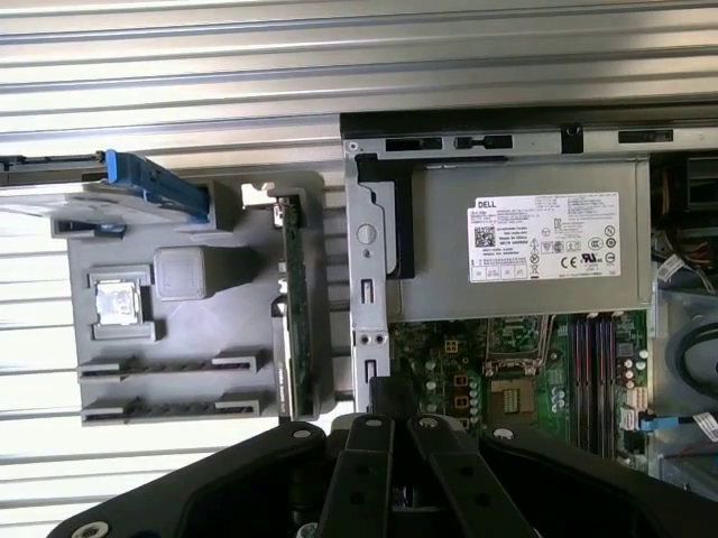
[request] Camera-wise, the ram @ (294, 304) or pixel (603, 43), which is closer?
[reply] ram @ (294, 304)
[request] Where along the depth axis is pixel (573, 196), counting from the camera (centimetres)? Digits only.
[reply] 22.2
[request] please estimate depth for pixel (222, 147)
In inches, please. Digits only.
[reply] 14.5
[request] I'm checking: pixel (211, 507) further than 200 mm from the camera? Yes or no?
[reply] no
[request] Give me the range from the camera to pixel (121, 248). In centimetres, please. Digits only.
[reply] 36.6
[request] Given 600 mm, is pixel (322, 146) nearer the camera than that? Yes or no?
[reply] yes
